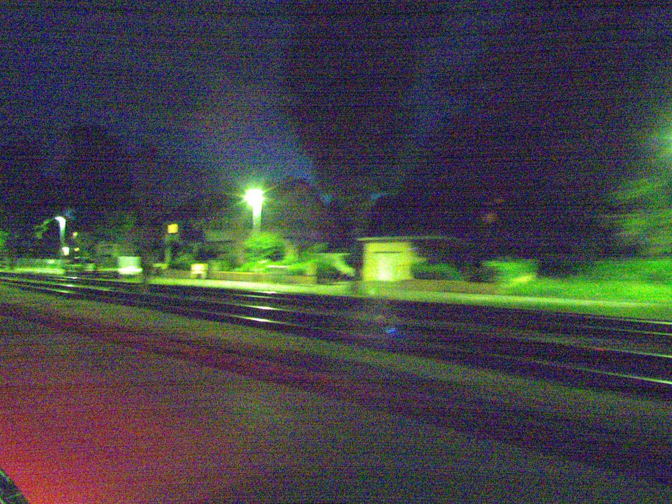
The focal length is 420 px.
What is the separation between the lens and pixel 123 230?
30604mm

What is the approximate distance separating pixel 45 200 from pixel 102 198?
2025cm

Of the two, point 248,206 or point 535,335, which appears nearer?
point 535,335

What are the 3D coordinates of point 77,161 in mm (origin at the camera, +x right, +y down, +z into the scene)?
(-19080, -6505, 29795)

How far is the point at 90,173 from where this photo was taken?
29.2 metres

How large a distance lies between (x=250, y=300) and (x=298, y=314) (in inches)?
134

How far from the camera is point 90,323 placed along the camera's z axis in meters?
9.04

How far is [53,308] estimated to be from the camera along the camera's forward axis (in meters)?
11.8

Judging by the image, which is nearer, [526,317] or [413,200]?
[526,317]

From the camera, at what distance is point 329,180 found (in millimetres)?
15858

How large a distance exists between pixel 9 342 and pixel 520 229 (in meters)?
29.5

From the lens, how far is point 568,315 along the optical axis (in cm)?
1106

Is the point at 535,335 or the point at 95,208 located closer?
the point at 535,335

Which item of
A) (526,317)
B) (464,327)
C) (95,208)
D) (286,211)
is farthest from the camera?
(286,211)

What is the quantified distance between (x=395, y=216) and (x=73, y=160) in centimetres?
3508

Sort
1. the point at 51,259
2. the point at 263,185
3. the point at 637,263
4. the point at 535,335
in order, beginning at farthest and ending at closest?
the point at 51,259 → the point at 263,185 → the point at 637,263 → the point at 535,335

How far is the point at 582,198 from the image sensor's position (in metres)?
25.4

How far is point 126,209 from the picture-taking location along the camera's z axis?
31042mm

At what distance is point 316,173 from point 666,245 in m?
17.0

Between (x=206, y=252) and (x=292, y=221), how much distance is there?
11.1 m

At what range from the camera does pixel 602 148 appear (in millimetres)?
24050

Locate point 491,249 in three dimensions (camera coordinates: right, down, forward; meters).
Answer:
(11.53, -0.20, 31.99)

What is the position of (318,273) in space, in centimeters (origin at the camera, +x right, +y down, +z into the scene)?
(-116, 135, 2700)
